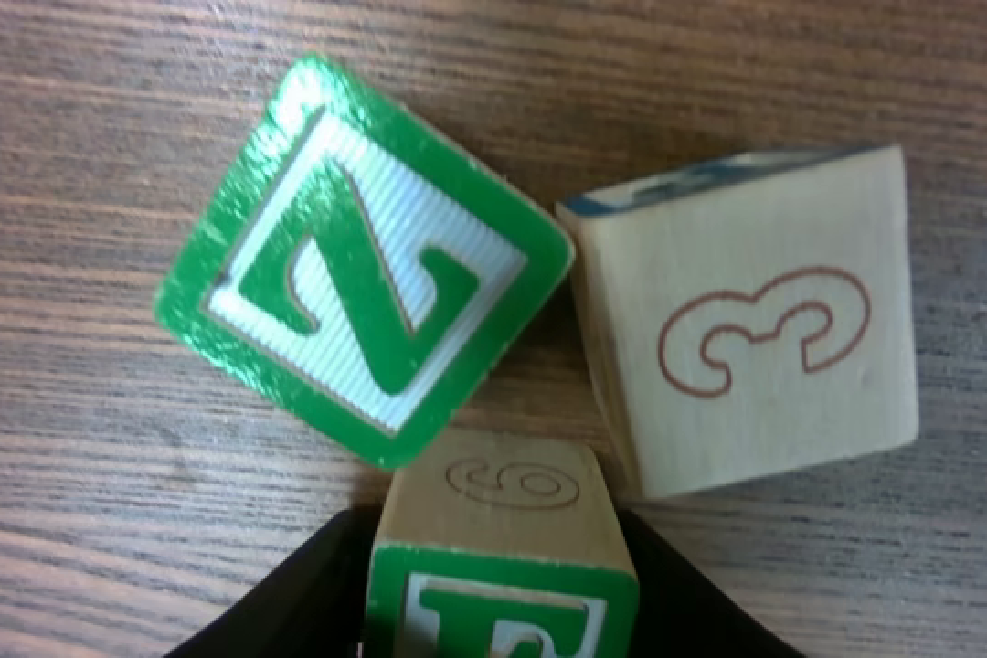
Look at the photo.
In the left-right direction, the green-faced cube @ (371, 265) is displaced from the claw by 10 millimetres to the left.
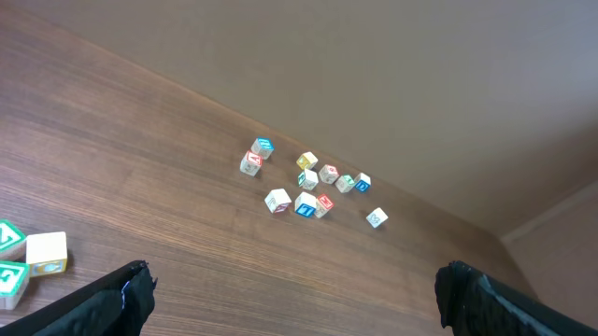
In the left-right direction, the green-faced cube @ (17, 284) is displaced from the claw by 243 millimetres to the left.
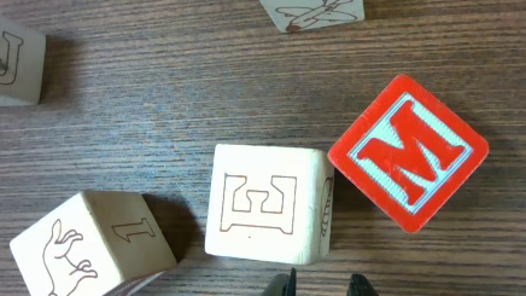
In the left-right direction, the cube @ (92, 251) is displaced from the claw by 65 millimetres to the left.
